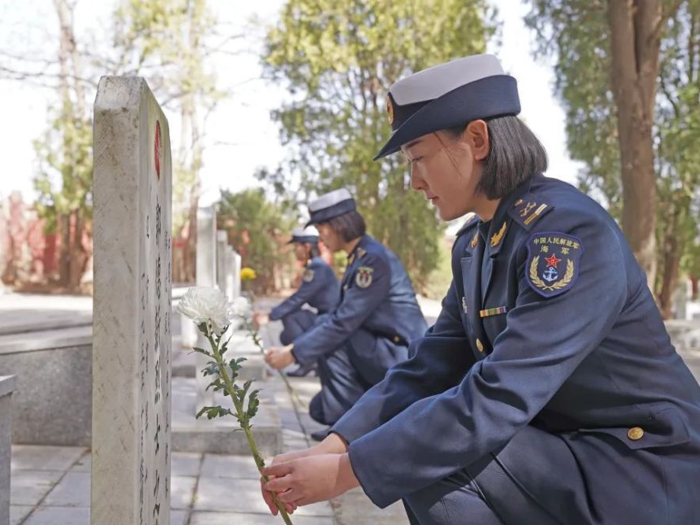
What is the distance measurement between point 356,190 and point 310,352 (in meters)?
11.0

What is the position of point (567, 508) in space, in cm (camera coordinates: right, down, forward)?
(46, 52, 188)

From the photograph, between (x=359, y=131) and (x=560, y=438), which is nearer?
(x=560, y=438)

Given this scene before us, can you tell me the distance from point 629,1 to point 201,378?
23.3ft

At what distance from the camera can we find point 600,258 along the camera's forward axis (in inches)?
69.3

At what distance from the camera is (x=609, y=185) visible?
15.4 meters

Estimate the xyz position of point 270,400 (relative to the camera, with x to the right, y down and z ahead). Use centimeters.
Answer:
(-61, 107, 685)

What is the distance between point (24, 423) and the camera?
197 inches

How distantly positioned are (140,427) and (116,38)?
22816 mm

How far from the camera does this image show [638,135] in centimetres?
979

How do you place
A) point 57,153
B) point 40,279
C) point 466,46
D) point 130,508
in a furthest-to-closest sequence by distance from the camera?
1. point 40,279
2. point 57,153
3. point 466,46
4. point 130,508

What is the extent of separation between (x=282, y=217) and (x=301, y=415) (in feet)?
65.4

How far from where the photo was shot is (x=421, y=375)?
2247 mm

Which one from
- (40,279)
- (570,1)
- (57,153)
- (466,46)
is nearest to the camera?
(570,1)

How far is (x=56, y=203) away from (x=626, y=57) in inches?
692

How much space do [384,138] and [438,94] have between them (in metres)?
13.2

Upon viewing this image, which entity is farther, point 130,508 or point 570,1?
point 570,1

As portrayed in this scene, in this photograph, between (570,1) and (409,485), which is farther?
(570,1)

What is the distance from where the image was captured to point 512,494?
1902mm

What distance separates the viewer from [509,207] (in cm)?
199

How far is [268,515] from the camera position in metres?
3.74

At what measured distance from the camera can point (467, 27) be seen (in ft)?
49.5

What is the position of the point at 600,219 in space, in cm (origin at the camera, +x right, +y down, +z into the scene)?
(51, -9, 182)
